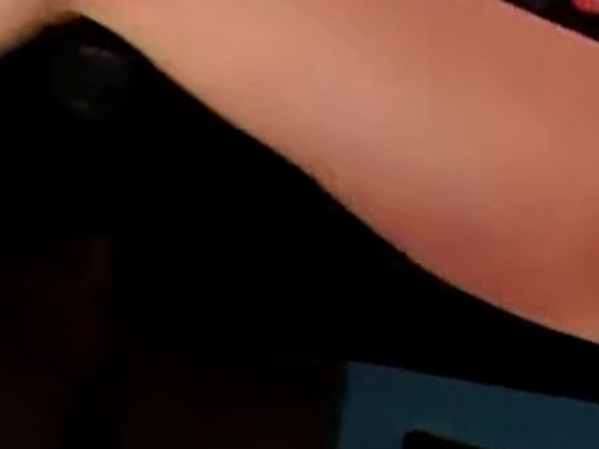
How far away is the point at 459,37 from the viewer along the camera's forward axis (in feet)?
1.244

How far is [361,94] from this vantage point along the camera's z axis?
36.5 cm

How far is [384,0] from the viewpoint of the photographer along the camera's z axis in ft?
1.201

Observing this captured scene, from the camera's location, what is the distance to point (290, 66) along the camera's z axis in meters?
0.354

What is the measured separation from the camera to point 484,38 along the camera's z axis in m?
0.384

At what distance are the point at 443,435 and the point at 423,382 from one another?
2.20 inches

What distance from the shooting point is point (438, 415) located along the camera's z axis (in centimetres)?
82.4

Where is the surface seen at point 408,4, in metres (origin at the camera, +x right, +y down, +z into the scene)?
(0.033, -0.066, 0.371)

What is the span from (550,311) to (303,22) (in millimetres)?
139

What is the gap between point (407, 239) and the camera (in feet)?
1.318

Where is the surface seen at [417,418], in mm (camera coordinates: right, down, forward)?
(78, 127, 835)

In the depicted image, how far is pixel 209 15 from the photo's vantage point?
34.0cm

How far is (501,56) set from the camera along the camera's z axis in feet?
1.266

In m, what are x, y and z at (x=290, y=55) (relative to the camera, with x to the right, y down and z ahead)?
(-0.003, -0.048, 0.353)
